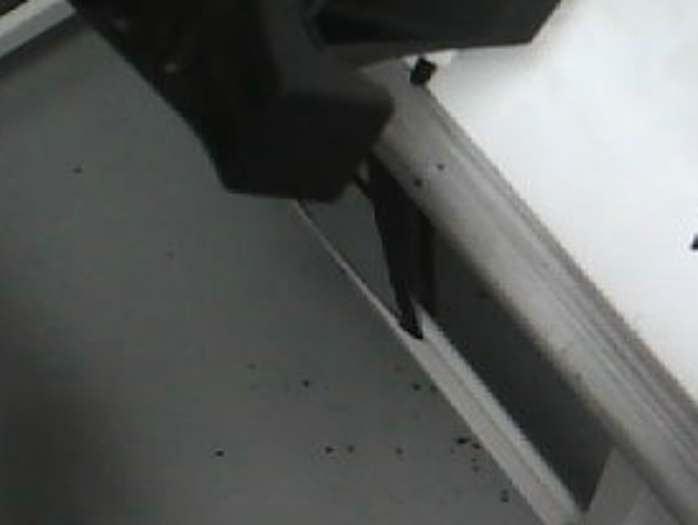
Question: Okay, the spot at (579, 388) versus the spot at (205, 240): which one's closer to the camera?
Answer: The spot at (579, 388).

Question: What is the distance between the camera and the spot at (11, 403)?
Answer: 127 centimeters.

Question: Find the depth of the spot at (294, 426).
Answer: 123 centimeters.

